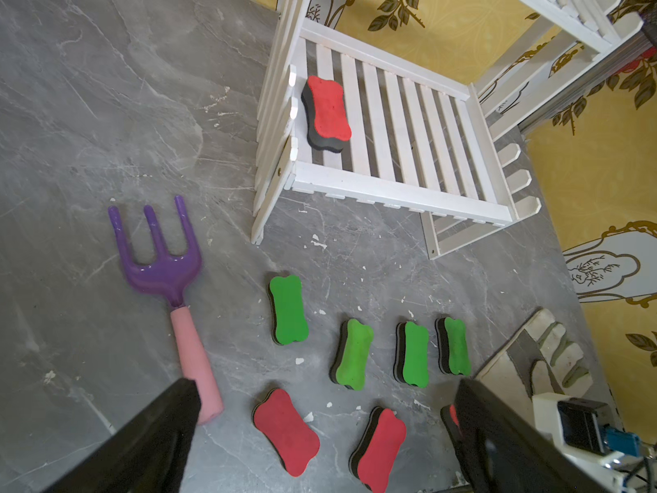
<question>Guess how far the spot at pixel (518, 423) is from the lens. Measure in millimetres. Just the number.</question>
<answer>75</answer>
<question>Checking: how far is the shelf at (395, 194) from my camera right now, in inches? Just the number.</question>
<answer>10.5</answer>
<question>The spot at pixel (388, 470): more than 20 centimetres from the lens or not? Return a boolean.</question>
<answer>True</answer>
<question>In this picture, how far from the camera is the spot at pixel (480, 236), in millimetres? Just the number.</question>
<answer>378</answer>
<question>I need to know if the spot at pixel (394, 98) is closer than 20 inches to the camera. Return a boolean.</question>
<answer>True</answer>
